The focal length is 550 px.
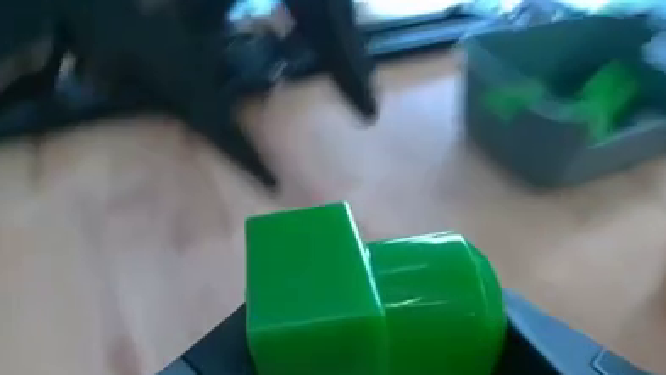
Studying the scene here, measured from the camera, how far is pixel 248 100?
0.539m

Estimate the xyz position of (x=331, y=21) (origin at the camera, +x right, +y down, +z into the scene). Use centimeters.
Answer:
(-0.1, -6.8, 22.7)

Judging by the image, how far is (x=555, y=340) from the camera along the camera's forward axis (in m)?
0.079

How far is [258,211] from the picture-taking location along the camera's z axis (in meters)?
0.415

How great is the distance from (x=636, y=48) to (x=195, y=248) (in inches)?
17.47

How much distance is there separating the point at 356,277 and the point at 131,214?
360mm

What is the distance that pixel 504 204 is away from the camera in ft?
1.424

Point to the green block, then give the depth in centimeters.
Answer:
(363,353), 7.5 centimeters

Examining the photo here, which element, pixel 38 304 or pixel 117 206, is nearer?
pixel 38 304

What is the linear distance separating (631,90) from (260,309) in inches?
21.05

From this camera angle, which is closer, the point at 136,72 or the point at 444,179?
the point at 136,72

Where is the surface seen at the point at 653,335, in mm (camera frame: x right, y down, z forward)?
(201, 93, 341)

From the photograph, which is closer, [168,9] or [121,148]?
[168,9]

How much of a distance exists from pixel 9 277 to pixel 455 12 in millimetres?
579

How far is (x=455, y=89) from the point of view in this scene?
0.578 meters

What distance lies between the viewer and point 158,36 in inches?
6.18

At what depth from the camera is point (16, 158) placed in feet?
1.490

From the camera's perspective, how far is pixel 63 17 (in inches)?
6.14
